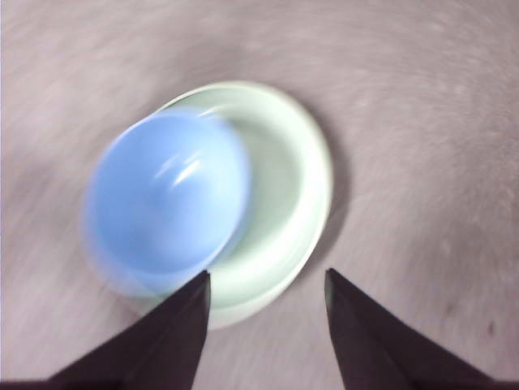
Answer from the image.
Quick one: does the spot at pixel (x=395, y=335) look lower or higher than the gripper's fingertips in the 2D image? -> lower
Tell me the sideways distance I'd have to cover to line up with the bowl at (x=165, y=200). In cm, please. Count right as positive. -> -8.7
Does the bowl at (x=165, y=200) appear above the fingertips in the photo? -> yes
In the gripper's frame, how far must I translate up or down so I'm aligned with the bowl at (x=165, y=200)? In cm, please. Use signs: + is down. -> 4.7
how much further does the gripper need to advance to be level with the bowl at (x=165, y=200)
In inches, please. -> 7.4
